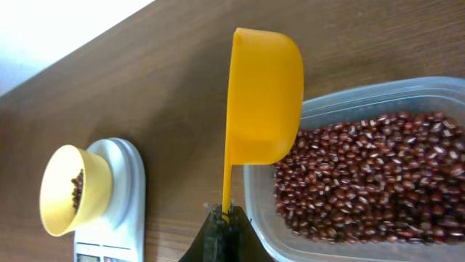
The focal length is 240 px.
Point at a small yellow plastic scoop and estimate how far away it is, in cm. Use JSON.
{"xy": [265, 91], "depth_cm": 9.6}
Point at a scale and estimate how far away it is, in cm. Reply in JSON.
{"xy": [109, 239], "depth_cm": 34.1}
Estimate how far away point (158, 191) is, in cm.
34.2
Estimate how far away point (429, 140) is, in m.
0.161
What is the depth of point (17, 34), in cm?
52.2
